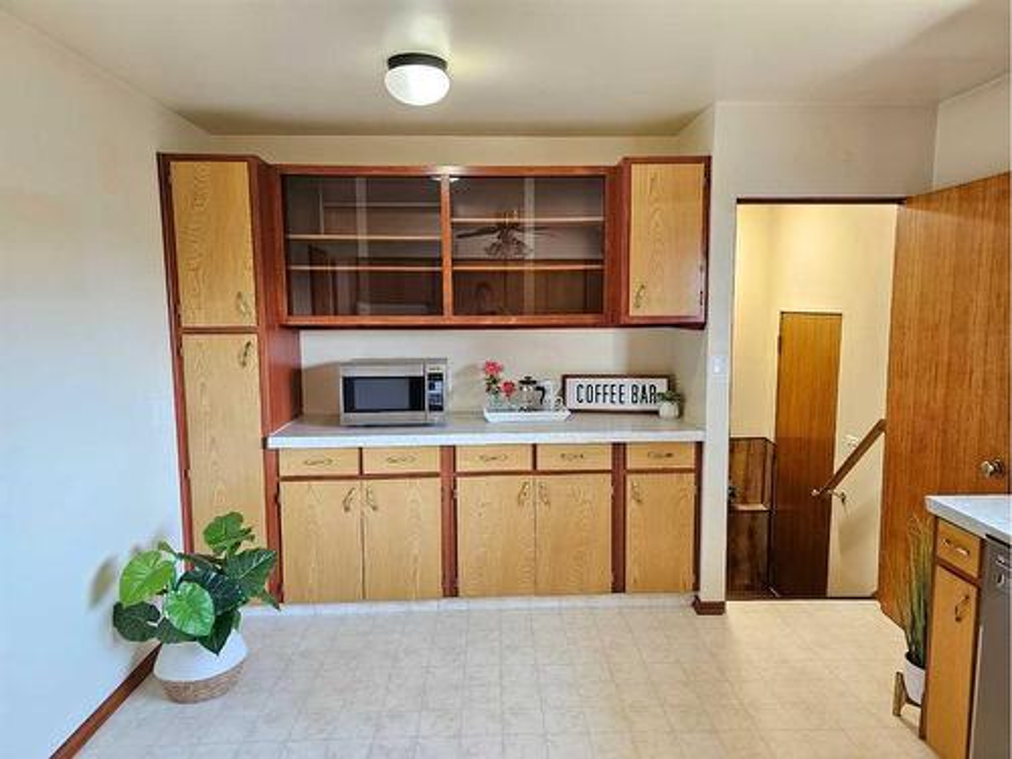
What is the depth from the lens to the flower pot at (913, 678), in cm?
226.6
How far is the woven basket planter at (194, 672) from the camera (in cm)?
239.6
